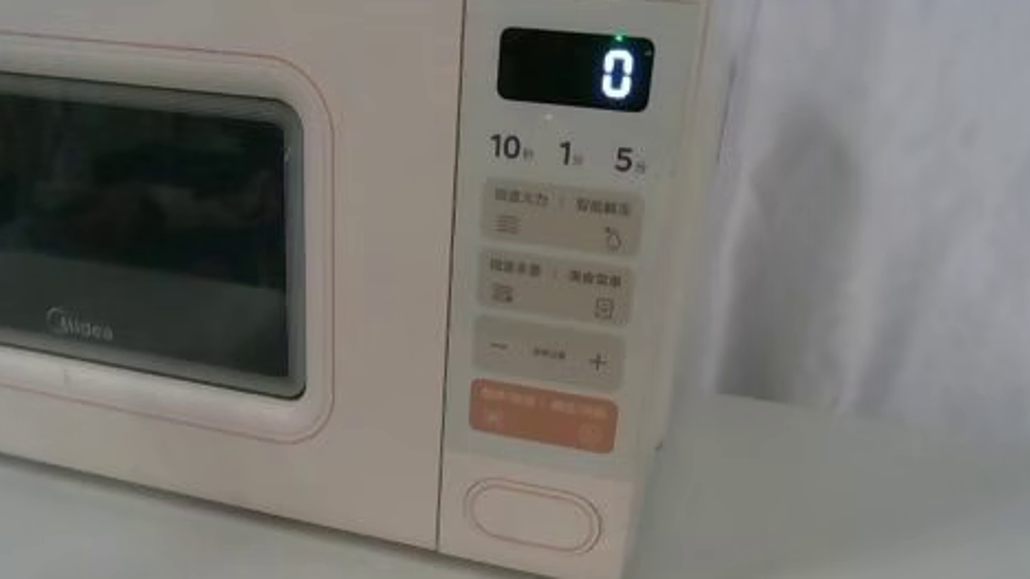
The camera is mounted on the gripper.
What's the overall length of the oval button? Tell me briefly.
Somewhere around 2.2 inches.

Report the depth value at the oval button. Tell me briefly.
Roughly 14.0 inches.

